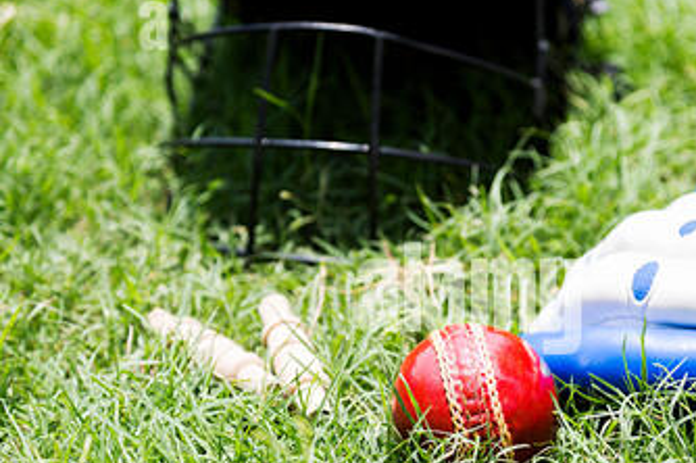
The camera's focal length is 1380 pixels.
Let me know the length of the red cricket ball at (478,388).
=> 0.070 metres
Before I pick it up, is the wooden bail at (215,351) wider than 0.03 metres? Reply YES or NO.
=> NO
